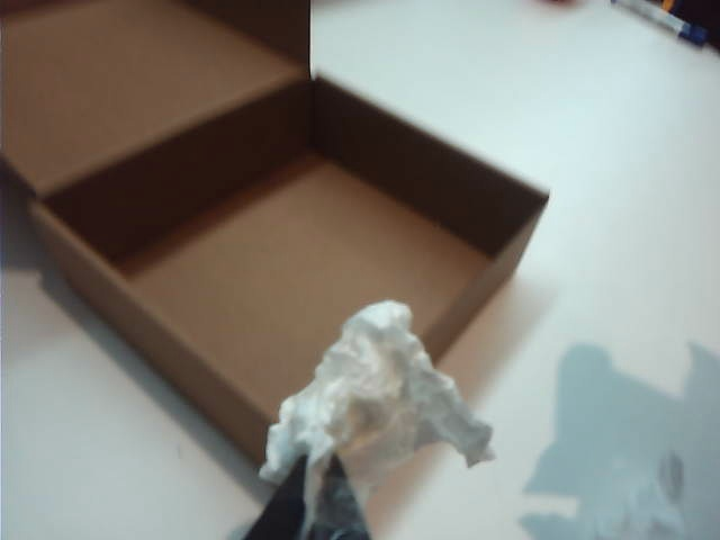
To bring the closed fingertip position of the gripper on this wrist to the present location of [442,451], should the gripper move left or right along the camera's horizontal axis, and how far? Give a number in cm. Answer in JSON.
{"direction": "right", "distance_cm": 4.5}

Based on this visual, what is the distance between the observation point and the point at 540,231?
370 millimetres

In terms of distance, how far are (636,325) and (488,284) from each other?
110 mm

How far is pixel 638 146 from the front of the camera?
1.523ft

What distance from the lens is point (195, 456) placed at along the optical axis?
23.5 cm

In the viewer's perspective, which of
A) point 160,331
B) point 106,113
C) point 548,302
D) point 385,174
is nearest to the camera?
point 160,331

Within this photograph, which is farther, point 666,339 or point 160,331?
point 666,339

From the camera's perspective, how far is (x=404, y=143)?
0.340 m

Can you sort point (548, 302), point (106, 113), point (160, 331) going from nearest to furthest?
1. point (160, 331)
2. point (106, 113)
3. point (548, 302)

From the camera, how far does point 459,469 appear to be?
9.74 inches

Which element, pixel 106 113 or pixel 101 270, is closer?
pixel 101 270

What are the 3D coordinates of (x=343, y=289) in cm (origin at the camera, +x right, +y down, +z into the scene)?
(-1.6, 1.1, 30.7)

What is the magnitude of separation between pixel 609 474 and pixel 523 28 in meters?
0.528

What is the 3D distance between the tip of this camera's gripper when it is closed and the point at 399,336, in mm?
37

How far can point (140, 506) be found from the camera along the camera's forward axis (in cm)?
21.9

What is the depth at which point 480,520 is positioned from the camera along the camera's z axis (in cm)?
23.3

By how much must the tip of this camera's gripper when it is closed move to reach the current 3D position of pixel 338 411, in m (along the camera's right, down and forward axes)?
(0.003, -0.010, 0.006)

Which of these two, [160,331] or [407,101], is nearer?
[160,331]

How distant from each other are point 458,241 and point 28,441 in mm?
263

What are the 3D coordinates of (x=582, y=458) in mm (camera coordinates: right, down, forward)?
(107, 94, 259)

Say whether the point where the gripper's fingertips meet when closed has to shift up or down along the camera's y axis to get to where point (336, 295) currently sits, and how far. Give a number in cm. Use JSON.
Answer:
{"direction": "up", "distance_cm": 2.4}

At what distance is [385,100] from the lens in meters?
0.460

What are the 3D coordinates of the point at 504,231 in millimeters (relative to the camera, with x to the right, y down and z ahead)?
(86, -26, 327)

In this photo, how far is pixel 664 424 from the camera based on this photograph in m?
0.278

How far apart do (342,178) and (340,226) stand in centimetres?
5.1

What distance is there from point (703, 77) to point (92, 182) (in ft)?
2.113

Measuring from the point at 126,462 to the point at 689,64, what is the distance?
701 mm
